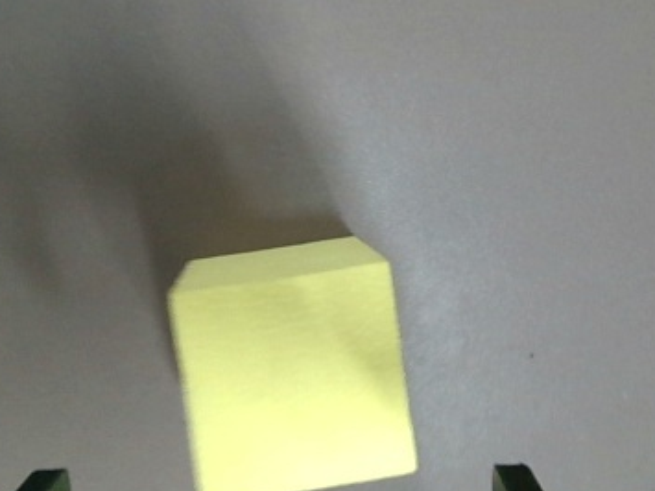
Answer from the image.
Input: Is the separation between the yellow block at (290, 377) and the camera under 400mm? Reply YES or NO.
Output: YES
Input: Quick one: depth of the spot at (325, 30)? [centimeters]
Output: 24.2
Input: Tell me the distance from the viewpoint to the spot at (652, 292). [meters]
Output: 0.264
